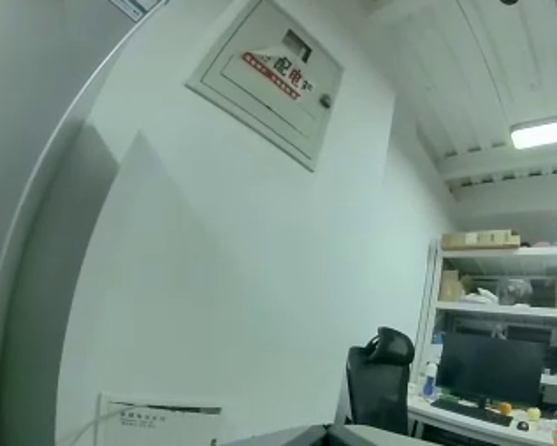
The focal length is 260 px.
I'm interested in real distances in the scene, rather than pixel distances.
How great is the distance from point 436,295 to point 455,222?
1.109 m

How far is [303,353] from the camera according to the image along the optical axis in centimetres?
77.2

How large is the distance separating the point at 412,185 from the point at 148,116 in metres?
1.715

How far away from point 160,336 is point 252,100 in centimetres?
68.1

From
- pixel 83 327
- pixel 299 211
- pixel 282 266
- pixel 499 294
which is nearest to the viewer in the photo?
pixel 83 327

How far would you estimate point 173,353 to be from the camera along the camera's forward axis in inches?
22.10

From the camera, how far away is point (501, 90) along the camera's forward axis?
146.2 cm

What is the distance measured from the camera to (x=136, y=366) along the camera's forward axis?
0.511 metres

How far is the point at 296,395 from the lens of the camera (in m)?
0.727

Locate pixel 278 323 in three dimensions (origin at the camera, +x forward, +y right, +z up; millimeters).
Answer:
(741, -6, -293)

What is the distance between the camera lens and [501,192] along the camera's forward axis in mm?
2107

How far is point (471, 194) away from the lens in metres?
2.345

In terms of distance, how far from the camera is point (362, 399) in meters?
0.839

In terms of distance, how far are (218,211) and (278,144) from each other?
11.49 inches

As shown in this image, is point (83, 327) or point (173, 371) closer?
point (83, 327)

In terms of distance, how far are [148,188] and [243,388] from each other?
0.559 m

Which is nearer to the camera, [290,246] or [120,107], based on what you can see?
[120,107]

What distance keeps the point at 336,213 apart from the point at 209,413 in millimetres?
755

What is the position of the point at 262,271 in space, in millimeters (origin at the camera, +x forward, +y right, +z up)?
(740, -46, -133)

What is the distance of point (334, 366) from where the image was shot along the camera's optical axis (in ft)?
2.759

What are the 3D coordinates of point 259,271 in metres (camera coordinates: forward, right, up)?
(0.734, -0.055, -0.132)

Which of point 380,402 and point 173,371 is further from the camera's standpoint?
point 380,402

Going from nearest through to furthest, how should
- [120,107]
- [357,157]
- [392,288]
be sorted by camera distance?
[120,107] → [357,157] → [392,288]
